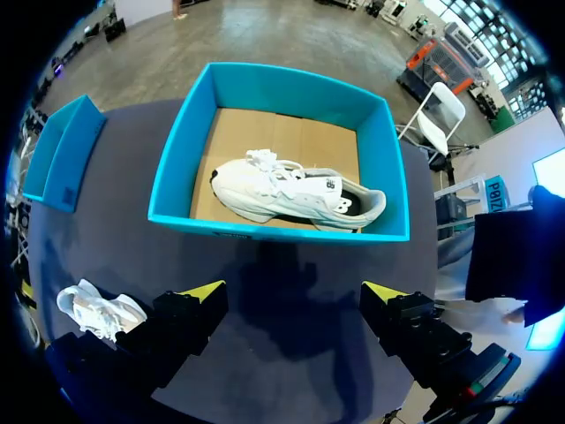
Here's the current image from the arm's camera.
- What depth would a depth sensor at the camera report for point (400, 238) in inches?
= 9.9
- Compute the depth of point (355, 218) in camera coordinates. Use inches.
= 11.1
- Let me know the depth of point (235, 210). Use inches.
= 12.1
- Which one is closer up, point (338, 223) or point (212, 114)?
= point (338, 223)
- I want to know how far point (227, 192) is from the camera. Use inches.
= 11.0
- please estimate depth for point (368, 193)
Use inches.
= 11.5
